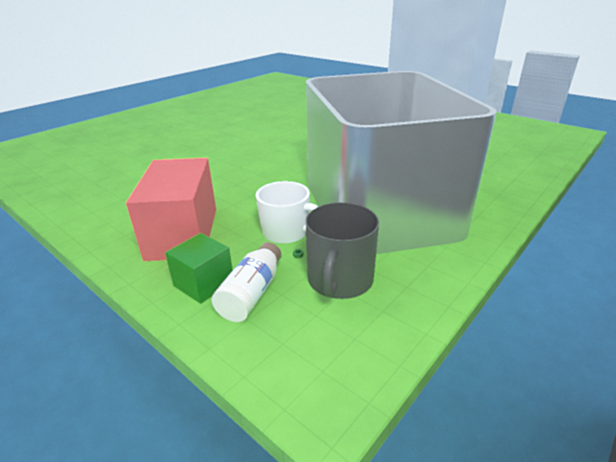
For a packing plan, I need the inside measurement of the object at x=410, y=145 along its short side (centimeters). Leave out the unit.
18

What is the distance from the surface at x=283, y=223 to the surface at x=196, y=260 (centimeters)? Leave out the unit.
14

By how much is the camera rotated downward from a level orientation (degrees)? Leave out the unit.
33

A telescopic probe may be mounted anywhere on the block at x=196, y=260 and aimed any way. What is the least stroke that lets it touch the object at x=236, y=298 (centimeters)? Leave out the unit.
1

